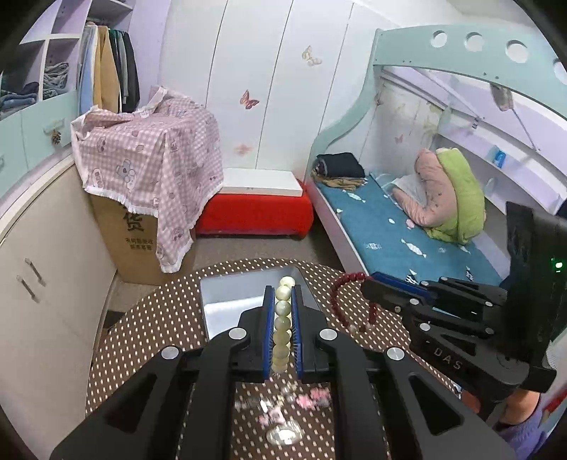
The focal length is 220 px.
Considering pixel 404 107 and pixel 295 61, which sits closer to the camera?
pixel 295 61

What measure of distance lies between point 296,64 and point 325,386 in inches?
62.27

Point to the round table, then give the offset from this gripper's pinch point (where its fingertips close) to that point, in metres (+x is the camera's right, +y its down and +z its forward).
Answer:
[149,340], offset (-0.193, 0.113, 0.113)

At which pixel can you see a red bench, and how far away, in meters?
(255, 212), 1.370 meters

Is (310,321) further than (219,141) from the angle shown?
No

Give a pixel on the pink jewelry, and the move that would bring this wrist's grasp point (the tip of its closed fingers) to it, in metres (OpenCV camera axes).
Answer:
[305, 403], offset (0.027, 0.178, 0.088)

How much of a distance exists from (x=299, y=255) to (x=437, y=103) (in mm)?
1832

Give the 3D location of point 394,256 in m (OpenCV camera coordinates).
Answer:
(0.538, 0.093, 0.974)

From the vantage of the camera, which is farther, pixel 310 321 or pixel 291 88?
pixel 291 88

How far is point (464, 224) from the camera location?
106.6 centimetres

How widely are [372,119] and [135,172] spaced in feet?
5.248

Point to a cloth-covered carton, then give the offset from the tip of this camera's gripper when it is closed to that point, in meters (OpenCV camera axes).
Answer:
[142,198], offset (-0.521, -0.175, 0.543)

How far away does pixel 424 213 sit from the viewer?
120.9 centimetres

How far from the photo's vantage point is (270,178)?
1.449 meters

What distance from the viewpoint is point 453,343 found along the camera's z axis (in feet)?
0.272

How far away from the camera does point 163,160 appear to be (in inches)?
25.45

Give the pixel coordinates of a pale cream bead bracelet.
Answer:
(282, 326)

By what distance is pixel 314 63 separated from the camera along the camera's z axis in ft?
3.624

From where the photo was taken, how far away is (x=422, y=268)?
94.1cm

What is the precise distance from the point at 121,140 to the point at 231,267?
66.4 centimetres

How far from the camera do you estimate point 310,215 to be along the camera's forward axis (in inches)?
58.03

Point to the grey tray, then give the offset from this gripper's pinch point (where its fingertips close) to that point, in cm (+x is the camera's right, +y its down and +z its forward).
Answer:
(227, 301), offset (-8.8, 6.5, 19.1)

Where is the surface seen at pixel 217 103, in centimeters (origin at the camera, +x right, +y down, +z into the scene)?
(-43.3, -86.6, 118.8)
